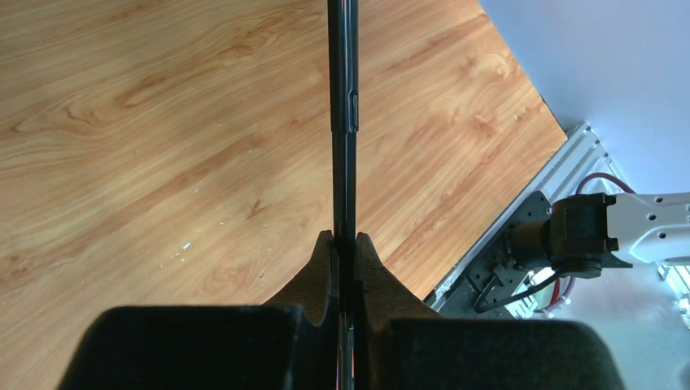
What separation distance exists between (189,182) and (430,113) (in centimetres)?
32.1

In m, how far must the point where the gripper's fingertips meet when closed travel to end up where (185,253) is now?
0.239

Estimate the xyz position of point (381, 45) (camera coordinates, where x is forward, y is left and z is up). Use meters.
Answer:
(0.477, -0.041, 0.208)

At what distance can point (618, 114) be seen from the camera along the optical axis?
0.591m

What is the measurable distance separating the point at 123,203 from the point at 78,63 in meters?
0.139

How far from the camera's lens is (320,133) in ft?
1.354

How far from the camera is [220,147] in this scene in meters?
0.362

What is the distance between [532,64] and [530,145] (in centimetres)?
16.9

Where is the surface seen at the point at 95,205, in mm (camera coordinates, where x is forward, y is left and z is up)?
(308, 226, -6)

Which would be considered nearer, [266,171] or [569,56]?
[266,171]

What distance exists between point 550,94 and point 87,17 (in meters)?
0.694

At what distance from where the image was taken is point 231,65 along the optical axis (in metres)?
0.385

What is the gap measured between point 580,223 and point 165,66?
0.465m

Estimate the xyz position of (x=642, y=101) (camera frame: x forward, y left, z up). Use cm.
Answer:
(55.5, -46.5, 15.5)

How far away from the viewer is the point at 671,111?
53.5 cm

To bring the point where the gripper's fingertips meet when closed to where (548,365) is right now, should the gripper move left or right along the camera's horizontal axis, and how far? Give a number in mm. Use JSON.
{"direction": "right", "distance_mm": 19}

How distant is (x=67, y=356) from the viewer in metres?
0.279

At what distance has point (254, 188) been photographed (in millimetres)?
368

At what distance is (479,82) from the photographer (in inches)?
21.36

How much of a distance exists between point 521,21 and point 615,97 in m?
0.200

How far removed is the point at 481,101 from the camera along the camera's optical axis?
53.5cm

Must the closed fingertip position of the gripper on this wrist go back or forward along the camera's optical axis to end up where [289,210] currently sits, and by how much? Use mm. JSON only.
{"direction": "forward", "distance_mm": 229}

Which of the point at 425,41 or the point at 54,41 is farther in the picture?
the point at 425,41

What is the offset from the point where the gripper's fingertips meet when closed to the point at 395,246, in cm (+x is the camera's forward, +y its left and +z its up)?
(27.2, -5.4, -4.0)

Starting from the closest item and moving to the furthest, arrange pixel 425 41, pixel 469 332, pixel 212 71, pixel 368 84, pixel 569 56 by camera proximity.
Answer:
pixel 469 332 → pixel 212 71 → pixel 368 84 → pixel 425 41 → pixel 569 56

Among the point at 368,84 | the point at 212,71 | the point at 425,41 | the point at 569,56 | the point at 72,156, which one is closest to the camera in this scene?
the point at 72,156

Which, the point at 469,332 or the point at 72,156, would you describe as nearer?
the point at 469,332
